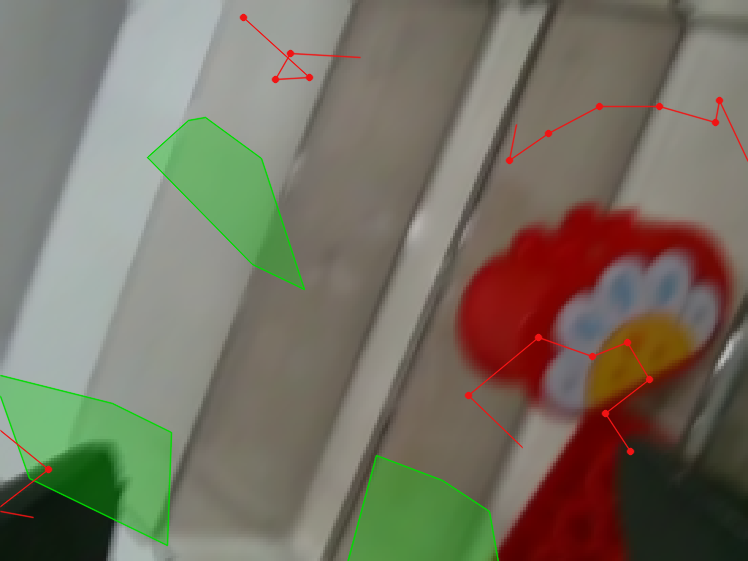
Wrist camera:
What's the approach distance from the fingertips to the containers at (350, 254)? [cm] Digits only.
14.5
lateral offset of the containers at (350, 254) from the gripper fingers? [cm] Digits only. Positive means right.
-1.0
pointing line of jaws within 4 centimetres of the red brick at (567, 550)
no
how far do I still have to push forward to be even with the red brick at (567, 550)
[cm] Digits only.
2.5
